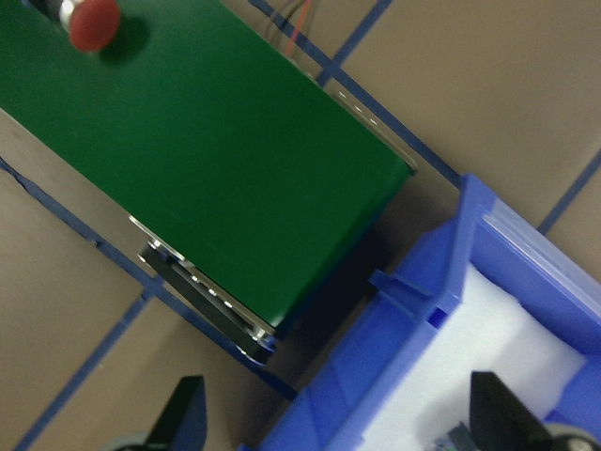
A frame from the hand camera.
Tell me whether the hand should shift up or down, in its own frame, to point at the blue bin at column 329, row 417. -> Down.
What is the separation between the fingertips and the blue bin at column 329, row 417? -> About 13.8 centimeters.
